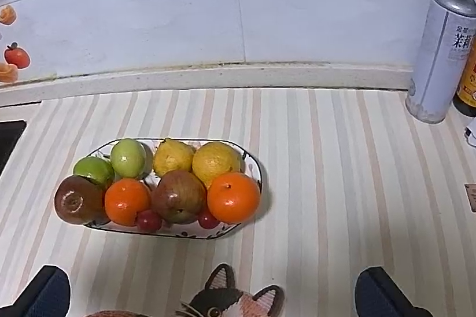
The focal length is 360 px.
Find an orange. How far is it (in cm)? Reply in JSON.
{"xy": [234, 196], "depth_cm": 40.5}
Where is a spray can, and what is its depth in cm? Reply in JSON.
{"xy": [452, 19], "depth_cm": 37.3}
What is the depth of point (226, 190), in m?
0.409
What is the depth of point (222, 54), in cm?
58.8
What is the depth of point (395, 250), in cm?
40.3
